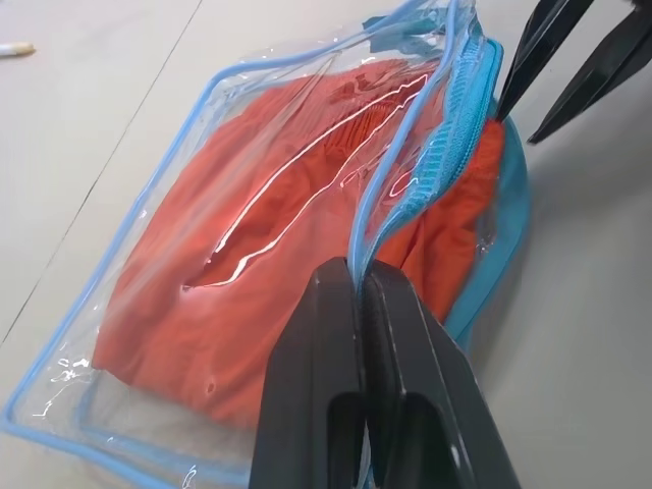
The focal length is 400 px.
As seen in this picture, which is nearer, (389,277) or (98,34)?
(389,277)

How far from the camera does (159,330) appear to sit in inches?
7.04

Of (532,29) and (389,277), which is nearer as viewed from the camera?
(389,277)

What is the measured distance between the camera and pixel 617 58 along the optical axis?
135 mm

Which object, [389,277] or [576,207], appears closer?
[389,277]

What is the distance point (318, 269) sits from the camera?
8.2 cm

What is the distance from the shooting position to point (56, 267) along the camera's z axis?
259mm

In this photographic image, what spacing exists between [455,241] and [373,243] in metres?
0.079

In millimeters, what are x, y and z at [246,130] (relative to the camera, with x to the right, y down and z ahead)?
(-44, -64, 218)

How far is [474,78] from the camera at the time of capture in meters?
0.118

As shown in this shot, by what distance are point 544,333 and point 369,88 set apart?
0.123 meters

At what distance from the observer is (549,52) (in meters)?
0.163

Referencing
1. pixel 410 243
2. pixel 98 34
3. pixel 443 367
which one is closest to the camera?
pixel 443 367

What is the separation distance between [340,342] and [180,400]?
0.130 meters

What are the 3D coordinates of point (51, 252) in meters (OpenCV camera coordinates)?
(-0.186, 0.004, 0.266)

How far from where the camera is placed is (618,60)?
135 mm

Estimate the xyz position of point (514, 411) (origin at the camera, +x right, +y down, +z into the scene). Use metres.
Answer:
(0.069, 0.060, 0.143)

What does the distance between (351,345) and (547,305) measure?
12.8cm

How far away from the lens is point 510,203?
177 mm

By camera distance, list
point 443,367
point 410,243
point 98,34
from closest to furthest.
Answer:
point 443,367 < point 410,243 < point 98,34

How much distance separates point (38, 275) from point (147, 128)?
12.7 centimetres

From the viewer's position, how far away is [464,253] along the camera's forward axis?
15.5 cm

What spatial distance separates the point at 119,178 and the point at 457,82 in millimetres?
244
